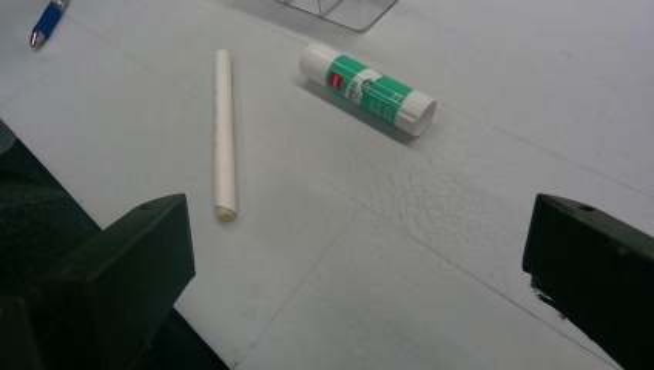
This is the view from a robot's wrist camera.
Would a rightward swipe starting at the green-and-white glue stick at (367, 91), as seen by the camera, head toward the white stick at (224, 130)?
Options: no | yes
no
Name the side of the green-and-white glue stick at (367, 91) where the white stick at (224, 130) is, right or left.
Options: right | left
left
